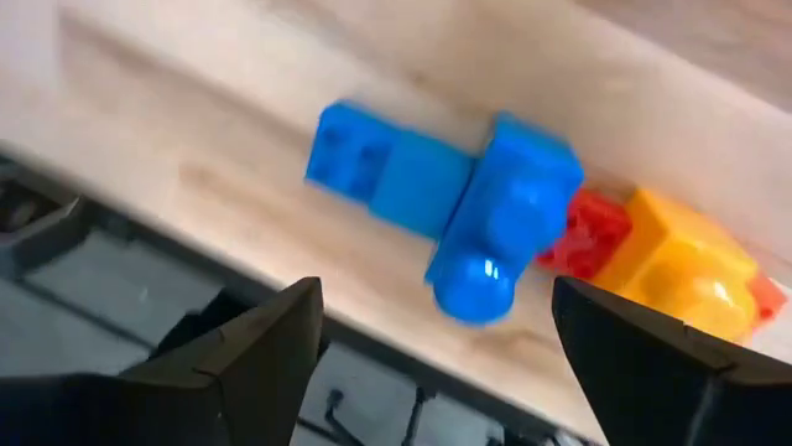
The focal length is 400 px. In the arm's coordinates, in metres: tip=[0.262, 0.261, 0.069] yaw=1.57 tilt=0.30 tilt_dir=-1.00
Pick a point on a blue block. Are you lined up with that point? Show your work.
Blue block: pixel (507, 224)
Where the gripper would land: (458, 235)
Offset right in the image ~ 0.016 m
Offset up in the image ~ 0.010 m
Image right, in the arm's axes = (cos(yaw), sin(yaw)) = (cos(1.57), sin(1.57)) = (0.001, 1.000)
Image up, in the arm's axes = (-sin(yaw), cos(yaw)) = (-1.000, 0.001)
Move = offset right * image right + offset up * image up = 0.016 * (0.001, 1.000) + 0.010 * (-1.000, 0.001) = (-0.010, 0.016) m
Goal = tip + move = (0.262, 0.261) + (-0.010, 0.016) = (0.252, 0.277) m
Distance to move = sqrt((-0.010)**2 + 0.016**2) = 0.019 m
Lined up (within 0.02 m)? 0.019 < 0.02, so yes
